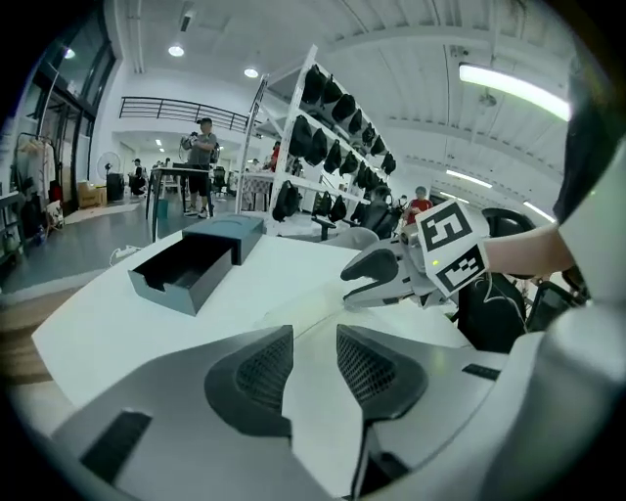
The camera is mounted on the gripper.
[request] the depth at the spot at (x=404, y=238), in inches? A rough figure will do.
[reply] 7 in
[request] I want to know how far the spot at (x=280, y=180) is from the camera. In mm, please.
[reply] 825 mm
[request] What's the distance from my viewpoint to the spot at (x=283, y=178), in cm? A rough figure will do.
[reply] 83 cm
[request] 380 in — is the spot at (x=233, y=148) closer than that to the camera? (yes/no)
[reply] Yes
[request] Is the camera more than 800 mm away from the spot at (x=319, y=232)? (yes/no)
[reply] Yes
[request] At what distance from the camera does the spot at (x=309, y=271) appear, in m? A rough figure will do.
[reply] 0.38 m
